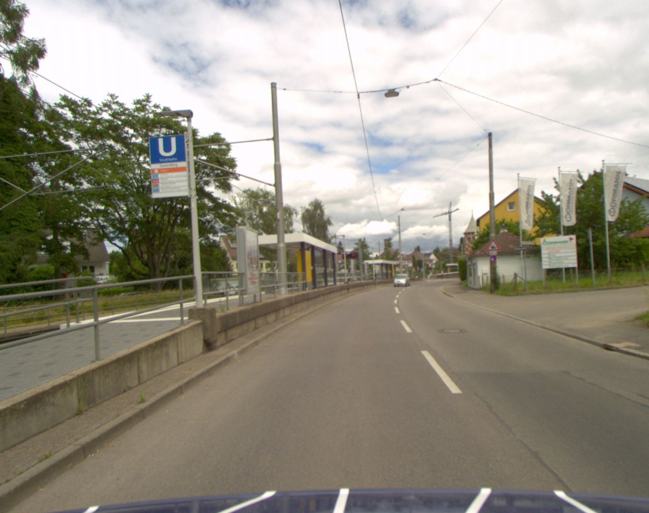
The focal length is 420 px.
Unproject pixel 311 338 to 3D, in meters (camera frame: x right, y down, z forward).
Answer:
(-0.33, 2.24, 11.32)

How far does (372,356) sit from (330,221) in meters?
65.0

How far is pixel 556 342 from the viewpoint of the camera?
9.31 m

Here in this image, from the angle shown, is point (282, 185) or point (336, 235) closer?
point (282, 185)

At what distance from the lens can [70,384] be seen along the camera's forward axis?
4.67 m

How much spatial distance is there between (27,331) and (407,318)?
15199 millimetres

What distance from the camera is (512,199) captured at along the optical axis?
5381 cm

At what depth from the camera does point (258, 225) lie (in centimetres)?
5524

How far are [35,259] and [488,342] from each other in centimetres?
2316

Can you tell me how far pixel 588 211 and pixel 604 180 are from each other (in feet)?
8.74

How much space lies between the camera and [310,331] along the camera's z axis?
1287cm

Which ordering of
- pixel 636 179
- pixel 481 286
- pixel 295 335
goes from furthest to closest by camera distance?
pixel 636 179 → pixel 481 286 → pixel 295 335

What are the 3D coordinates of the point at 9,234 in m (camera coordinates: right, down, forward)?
(-16.31, -1.09, 22.81)

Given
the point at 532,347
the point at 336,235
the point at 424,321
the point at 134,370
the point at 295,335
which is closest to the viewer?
the point at 134,370

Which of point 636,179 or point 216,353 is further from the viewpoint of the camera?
point 636,179

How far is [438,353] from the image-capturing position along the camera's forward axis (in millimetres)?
8435

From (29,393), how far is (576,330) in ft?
37.9

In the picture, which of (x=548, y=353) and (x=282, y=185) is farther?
(x=282, y=185)

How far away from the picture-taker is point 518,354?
827cm

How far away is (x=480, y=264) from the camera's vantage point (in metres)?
31.3

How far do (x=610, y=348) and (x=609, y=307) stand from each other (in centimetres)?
798

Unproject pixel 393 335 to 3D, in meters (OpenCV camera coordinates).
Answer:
(1.89, 2.15, 11.16)

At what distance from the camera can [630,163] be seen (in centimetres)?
2318
